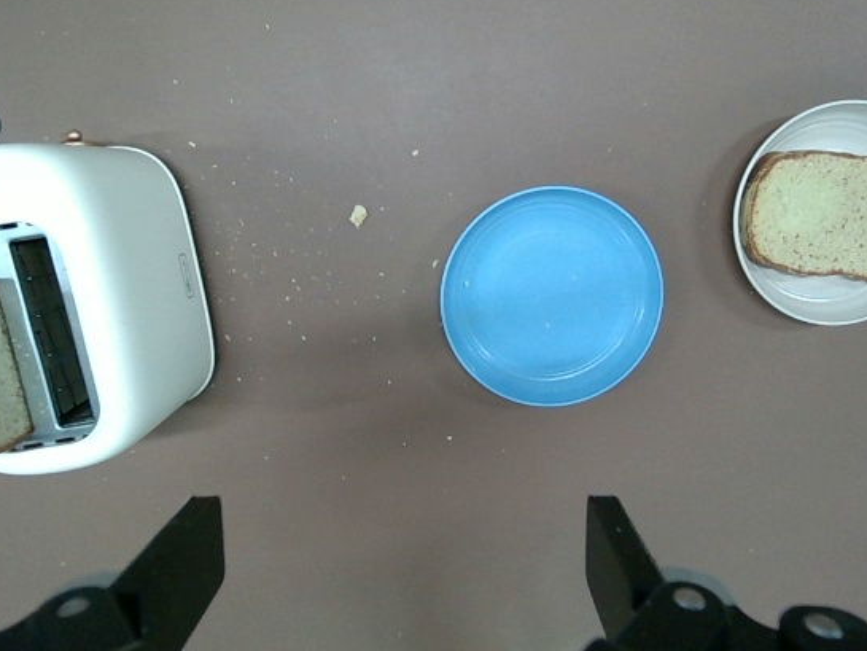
Is the robot's gripper left of the white toaster in this frame? Yes or no?
no
relative to the white toaster, is the blue plate at pixel (552, 285) left or right in the picture?
right
Should the gripper go up or down in the frame to retreat from the white toaster?
down
